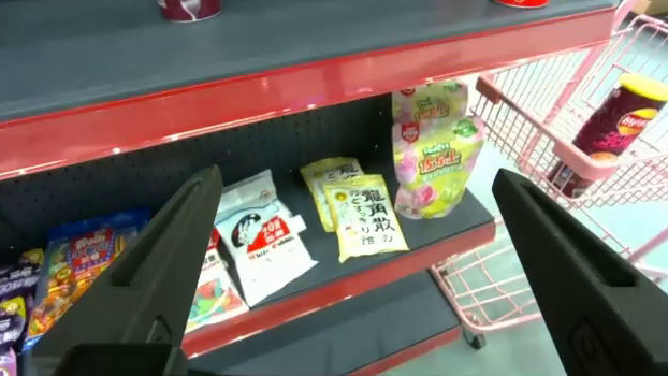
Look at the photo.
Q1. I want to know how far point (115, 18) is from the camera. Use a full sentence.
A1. The camera sees point (115, 18) at a depth of 41.0cm.

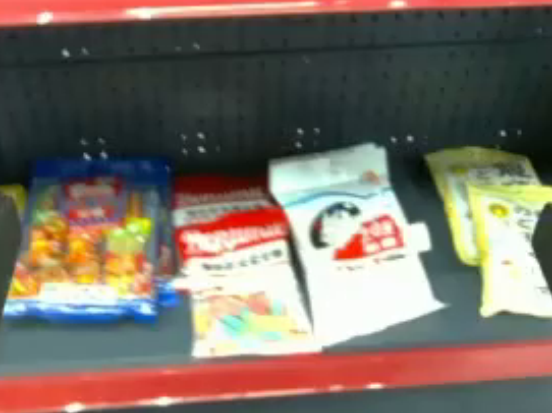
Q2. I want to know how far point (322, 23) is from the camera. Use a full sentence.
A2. The camera sees point (322, 23) at a depth of 74.3cm.

